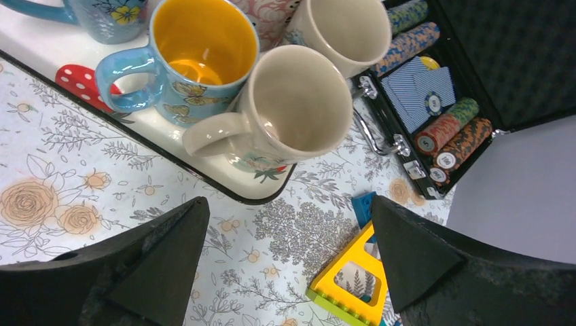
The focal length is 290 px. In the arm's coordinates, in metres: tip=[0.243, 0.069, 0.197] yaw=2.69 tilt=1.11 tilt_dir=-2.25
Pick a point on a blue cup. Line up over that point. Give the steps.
Blue cup: pixel (111, 18)
Going straight down, the gripper lands at: (217, 212)
Offset right in the picture ~ -0.111 m
Offset up in the picture ~ 0.167 m
Picture right, in the arm's axes = (cos(yaw), sin(yaw)) = (cos(2.69), sin(2.69)) = (-0.900, 0.436)
Picture up, in the arm's axes = (-sin(yaw), cos(yaw)) = (-0.436, -0.900)
Move = offset right * picture right + offset up * picture up = -0.111 * (-0.900, 0.436) + 0.167 * (-0.436, -0.900) = (0.027, -0.199) m
New position = tip + move = (0.243, 0.069) + (0.027, -0.199) = (0.270, -0.130) m
Length of the move = sqrt(0.027**2 + (-0.199)**2) = 0.201 m
Lined up already (within 0.02 m)? 0.201 >= 0.02, so no
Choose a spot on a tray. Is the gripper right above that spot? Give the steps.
Tray: pixel (49, 45)
Going straight down, the gripper lands at: (217, 212)
Offset right in the picture ~ -0.169 m
Offset up in the picture ~ 0.157 m
Picture right, in the arm's axes = (cos(yaw), sin(yaw)) = (cos(2.69), sin(2.69)) = (-0.900, 0.436)
Picture up, in the arm's axes = (-sin(yaw), cos(yaw)) = (-0.436, -0.900)
Move = offset right * picture right + offset up * picture up = -0.169 * (-0.900, 0.436) + 0.157 * (-0.436, -0.900) = (0.084, -0.215) m
New position = tip + move = (0.243, 0.069) + (0.084, -0.215) = (0.327, -0.146) m
Length of the move = sqrt(0.084**2 + (-0.215)**2) = 0.231 m
Lined up (within 0.02 m)? 0.231 >= 0.02, so no
